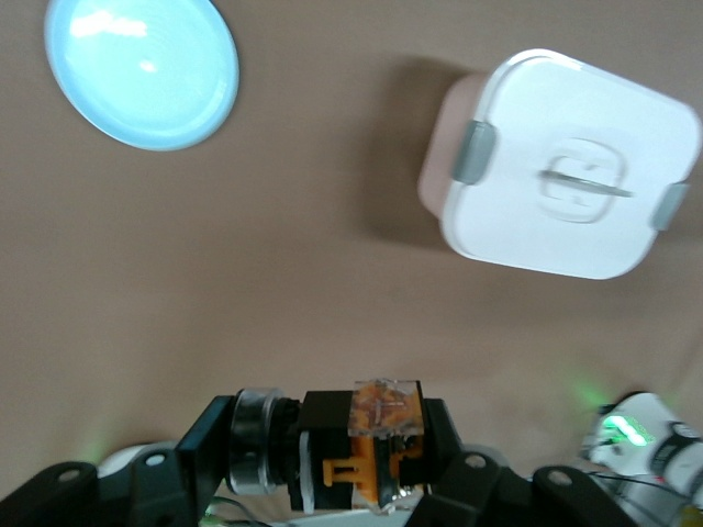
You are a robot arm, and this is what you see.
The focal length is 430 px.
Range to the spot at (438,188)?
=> 0.537 m.
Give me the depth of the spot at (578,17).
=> 0.587 m.
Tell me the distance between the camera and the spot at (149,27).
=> 0.456 m.
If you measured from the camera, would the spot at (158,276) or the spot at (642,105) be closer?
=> The spot at (642,105).
